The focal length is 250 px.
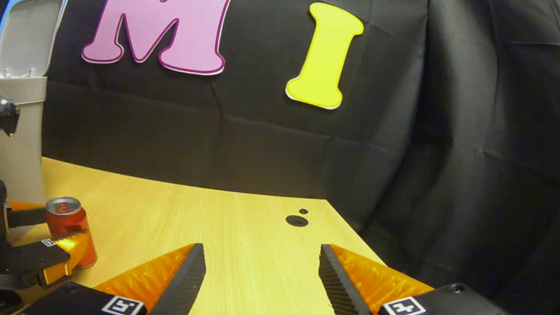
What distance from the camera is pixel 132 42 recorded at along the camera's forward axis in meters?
0.40

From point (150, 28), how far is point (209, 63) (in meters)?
0.17

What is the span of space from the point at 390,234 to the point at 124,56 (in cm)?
94.8

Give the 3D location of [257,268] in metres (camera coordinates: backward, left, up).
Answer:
(-0.395, 0.035, -0.226)

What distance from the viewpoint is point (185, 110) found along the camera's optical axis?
51.5 centimetres

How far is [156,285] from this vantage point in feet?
0.29

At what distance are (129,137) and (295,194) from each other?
496 millimetres

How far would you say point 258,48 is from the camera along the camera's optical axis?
48.4cm

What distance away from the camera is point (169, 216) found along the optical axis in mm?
470

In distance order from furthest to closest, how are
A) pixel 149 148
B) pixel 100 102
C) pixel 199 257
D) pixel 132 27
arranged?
1. pixel 149 148
2. pixel 100 102
3. pixel 132 27
4. pixel 199 257

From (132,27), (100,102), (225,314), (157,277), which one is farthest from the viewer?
(100,102)

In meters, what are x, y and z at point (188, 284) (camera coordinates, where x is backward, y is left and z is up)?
(-0.103, 0.045, -0.075)

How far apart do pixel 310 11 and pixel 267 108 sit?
291mm

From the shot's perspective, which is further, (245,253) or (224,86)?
(224,86)

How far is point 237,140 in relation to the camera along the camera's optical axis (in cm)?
58.5

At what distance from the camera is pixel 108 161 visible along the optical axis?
1.744 feet

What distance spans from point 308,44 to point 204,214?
19.99 inches

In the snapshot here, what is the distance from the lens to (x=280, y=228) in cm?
54.8

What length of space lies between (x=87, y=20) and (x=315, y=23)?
1.798ft

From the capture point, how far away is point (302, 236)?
1.762ft

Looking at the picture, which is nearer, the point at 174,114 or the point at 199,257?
the point at 199,257

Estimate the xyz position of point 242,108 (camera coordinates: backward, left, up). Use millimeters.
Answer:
(-546, 86, 127)

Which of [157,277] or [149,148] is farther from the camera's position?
[149,148]
